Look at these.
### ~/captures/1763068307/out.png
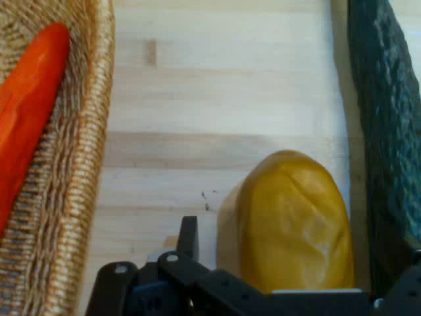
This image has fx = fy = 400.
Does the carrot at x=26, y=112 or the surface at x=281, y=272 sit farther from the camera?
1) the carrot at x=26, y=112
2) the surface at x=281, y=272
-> 1
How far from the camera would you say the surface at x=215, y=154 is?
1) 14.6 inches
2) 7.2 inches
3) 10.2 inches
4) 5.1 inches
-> 3
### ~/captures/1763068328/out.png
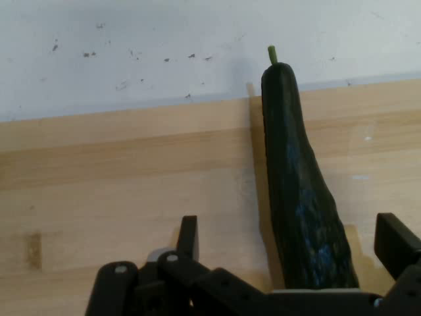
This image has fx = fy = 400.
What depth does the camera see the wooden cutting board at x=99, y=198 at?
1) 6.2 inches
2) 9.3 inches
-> 2
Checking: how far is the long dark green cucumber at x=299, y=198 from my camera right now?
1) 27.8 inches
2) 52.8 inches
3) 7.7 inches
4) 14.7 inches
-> 3
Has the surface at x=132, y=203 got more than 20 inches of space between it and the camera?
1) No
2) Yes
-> 1
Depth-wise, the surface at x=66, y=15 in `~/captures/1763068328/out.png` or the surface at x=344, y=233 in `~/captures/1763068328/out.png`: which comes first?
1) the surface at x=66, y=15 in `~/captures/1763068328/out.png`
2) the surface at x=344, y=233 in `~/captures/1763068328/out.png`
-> 2
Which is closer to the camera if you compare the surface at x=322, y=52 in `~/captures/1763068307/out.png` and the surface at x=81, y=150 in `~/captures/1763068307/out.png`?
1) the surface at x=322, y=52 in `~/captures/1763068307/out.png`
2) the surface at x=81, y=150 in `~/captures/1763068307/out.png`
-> 2
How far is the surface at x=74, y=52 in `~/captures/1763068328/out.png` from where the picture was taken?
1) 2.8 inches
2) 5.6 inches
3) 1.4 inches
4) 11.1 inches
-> 4
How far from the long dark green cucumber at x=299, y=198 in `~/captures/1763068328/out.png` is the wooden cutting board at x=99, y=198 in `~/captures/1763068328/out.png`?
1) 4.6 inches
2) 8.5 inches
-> 1
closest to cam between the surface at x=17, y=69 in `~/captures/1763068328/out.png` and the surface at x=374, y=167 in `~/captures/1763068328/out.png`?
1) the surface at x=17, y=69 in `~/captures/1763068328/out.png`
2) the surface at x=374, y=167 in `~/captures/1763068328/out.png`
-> 2
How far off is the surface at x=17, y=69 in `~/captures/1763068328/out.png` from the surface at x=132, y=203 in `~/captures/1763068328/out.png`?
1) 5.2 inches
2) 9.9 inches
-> 1
